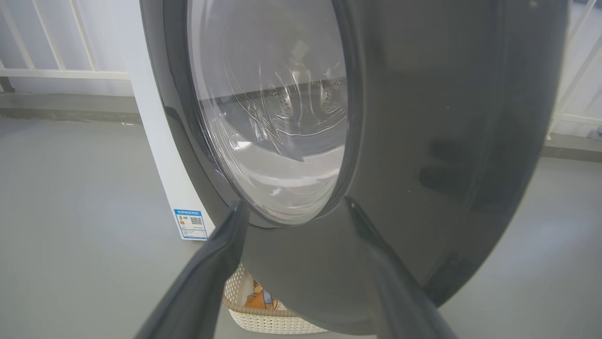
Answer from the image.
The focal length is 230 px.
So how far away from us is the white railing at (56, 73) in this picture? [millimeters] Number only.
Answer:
1122
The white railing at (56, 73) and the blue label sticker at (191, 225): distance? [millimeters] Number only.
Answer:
1285
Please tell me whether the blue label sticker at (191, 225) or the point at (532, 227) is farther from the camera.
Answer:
point at (532, 227)
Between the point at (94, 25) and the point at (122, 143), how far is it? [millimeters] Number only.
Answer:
551
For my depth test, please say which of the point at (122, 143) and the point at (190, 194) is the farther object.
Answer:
point at (122, 143)
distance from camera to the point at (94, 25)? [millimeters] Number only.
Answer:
1002
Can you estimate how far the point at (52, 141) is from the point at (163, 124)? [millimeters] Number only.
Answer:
1057
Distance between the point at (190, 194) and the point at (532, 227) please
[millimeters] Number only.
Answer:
1082
